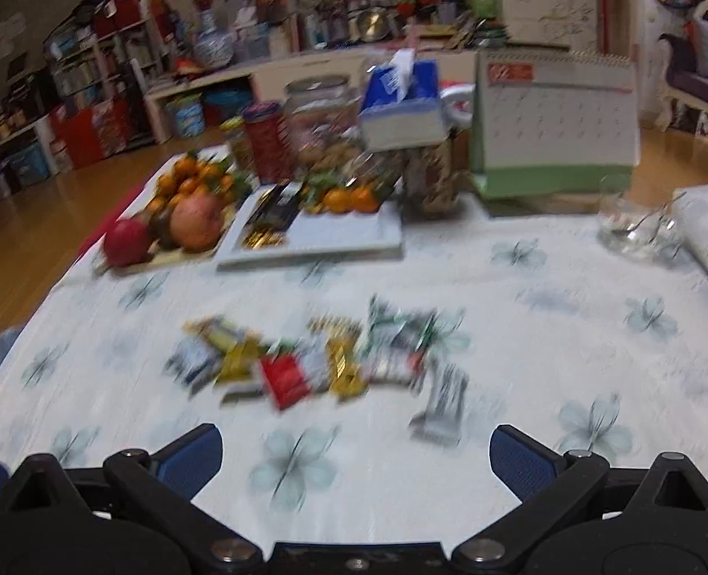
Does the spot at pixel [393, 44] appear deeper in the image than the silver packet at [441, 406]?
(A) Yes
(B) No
(A)
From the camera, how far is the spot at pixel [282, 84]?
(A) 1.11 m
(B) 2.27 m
(B)
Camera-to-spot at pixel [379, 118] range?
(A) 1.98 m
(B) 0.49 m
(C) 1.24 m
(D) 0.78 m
(B)
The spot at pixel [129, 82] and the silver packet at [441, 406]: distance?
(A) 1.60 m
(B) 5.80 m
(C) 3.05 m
(C)
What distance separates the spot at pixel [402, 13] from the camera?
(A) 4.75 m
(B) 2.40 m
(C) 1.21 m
(B)
